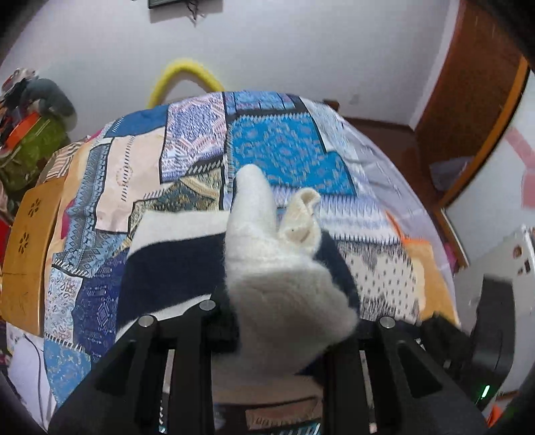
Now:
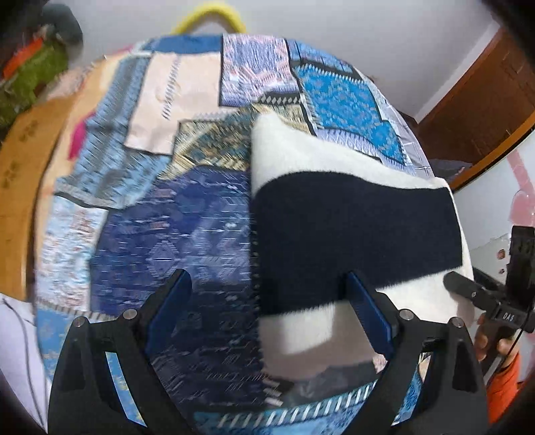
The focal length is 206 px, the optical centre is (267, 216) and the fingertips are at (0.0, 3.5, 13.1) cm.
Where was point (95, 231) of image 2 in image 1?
[75, 292]
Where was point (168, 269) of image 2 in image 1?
[104, 320]
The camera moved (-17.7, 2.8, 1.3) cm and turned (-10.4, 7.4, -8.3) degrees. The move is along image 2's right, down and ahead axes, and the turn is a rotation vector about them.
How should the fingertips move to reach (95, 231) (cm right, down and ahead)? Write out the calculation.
Match in image 1: (75, 292)
Lens distortion: too large to triangulate
Depth by eye ≈ 18.1 cm
Right of the camera ≈ -20.6 cm
Down from the camera ≈ 1.7 cm
From the fingertips = (right, down, depth) − fingertips = (-20.6, 1.7, 18.1) − (0.0, 3.5, 13.1) = (-20.6, -1.8, 5.0) cm
Would the fingertips close on that exact spot? no
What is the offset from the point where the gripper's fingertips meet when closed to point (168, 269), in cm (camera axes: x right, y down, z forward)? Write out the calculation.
Match in image 1: (104, 320)
Lens distortion: too large to triangulate
Depth by eye ≈ 16.5 cm
Right of the camera ≈ -8.9 cm
Down from the camera ≈ 4.7 cm
From the fingertips = (right, down, depth) − fingertips = (-8.9, 4.7, 16.5) − (0.0, 3.5, 13.1) = (-8.9, 1.2, 3.4) cm
Would the fingertips close on that exact spot? no
